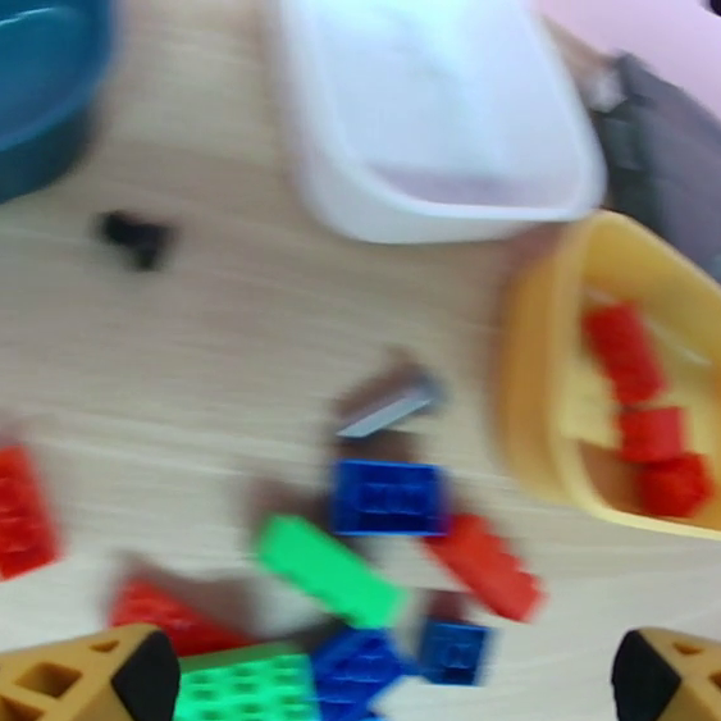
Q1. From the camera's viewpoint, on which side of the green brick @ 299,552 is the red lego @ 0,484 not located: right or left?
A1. Right.

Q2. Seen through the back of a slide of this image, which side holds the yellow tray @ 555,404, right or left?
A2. Left.

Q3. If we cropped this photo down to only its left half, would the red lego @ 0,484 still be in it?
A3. Yes.

